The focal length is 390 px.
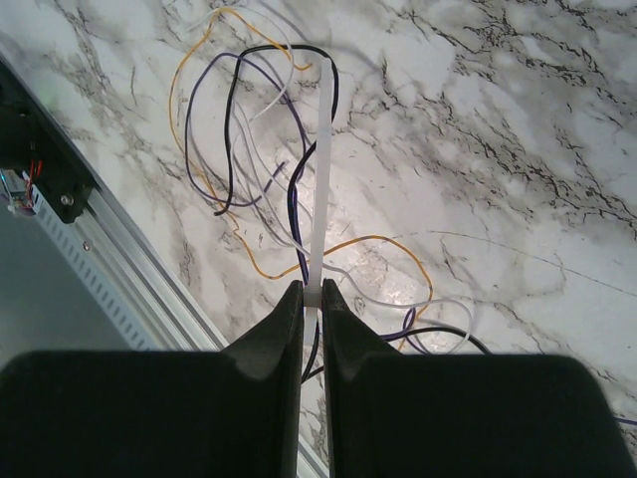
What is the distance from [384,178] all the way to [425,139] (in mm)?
34

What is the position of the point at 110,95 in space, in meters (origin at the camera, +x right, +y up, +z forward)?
(-0.184, 0.128, 0.340)

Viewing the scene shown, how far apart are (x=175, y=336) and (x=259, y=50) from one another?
265mm

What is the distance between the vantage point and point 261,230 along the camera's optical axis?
0.30m

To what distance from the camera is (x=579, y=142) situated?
0.636 feet

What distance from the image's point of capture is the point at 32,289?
1.600ft

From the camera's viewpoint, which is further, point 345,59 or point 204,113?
point 204,113

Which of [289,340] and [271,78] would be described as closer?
[289,340]

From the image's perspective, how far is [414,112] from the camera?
0.23 metres

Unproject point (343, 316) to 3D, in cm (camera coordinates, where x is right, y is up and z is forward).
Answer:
(0.6, -2.0, 10.5)

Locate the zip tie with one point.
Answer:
[320, 169]

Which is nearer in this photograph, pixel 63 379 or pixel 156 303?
pixel 63 379

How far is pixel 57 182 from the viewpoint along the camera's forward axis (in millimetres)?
391

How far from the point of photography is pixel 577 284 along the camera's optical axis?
0.686ft

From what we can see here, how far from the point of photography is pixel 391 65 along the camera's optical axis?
0.23 metres

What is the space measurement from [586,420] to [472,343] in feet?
0.76

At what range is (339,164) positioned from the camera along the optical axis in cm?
25.6

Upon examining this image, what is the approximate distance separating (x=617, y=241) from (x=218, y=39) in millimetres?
277
